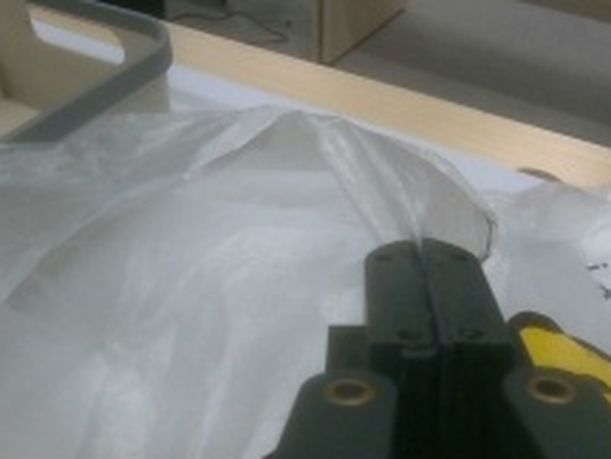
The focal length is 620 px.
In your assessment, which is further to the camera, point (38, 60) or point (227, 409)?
point (38, 60)

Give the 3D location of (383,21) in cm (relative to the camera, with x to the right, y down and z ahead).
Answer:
(28.1, -73.7, 219.0)

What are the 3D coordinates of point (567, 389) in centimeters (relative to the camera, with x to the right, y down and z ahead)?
(3.0, 1.8, 6.7)

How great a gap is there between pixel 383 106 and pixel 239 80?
130 mm

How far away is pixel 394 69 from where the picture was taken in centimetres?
197.9

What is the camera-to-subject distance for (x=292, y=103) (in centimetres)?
52.0

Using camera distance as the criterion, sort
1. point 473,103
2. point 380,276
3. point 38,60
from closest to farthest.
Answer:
1. point 380,276
2. point 38,60
3. point 473,103

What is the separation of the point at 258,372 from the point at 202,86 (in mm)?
300

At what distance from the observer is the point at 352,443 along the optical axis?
0.198 feet

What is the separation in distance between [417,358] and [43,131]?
10.45 inches

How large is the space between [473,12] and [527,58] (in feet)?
1.217

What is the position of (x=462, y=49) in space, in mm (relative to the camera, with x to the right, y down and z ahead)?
(545, -620, 2102)

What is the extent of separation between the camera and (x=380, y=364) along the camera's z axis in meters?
0.078

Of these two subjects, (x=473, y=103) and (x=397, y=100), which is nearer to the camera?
(x=397, y=100)

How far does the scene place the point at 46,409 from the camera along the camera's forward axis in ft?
0.922

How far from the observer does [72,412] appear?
0.918 ft

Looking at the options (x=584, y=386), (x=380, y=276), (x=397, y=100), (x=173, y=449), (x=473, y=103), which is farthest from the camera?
(x=473, y=103)

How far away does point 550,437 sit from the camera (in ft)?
0.191

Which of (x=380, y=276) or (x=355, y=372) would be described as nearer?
(x=355, y=372)

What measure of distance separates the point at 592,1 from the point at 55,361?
5.078 ft

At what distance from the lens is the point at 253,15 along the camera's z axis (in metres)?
2.246

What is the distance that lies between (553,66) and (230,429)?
2.068 metres

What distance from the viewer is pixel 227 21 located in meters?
2.219
